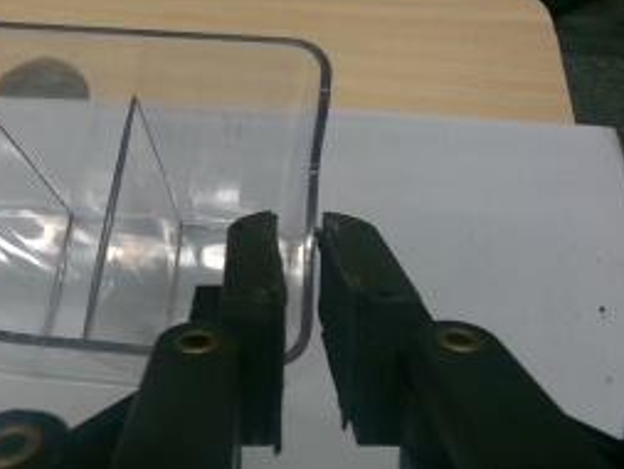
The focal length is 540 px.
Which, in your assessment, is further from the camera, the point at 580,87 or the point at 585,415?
the point at 580,87

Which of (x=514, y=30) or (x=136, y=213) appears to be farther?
(x=514, y=30)

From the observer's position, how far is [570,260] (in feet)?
0.681

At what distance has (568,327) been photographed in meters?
0.198

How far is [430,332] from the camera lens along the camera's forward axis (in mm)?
75

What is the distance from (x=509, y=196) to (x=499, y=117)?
54mm

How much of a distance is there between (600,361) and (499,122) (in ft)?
0.317

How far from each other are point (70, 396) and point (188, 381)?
133 millimetres

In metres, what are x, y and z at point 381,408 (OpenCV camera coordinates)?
(0.010, 0.026, 0.081)

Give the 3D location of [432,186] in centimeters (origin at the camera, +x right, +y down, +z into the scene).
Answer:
(4.6, -1.9, 21.3)

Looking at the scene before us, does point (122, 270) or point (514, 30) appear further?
point (514, 30)

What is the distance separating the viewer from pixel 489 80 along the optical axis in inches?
10.25

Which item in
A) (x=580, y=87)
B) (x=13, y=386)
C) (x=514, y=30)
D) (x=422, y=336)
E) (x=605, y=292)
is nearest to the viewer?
(x=422, y=336)

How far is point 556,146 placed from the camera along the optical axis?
0.225 metres

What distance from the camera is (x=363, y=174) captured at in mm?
212

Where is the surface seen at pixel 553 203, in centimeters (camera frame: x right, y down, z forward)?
(9.1, -1.2, 21.5)

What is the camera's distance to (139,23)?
26.0cm

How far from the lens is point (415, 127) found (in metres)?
0.221

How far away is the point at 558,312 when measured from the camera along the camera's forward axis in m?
0.200

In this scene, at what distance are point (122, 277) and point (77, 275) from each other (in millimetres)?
17

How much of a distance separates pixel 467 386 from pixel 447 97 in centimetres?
21.0

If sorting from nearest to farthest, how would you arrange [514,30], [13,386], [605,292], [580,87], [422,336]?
[422,336], [13,386], [605,292], [514,30], [580,87]

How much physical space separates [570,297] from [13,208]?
0.207 metres
